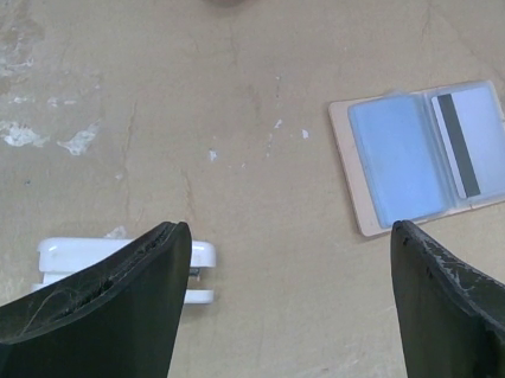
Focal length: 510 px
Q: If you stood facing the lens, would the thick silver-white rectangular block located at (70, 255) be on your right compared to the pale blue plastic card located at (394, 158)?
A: yes
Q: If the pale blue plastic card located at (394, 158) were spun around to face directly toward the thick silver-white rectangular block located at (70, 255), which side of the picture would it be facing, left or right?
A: left
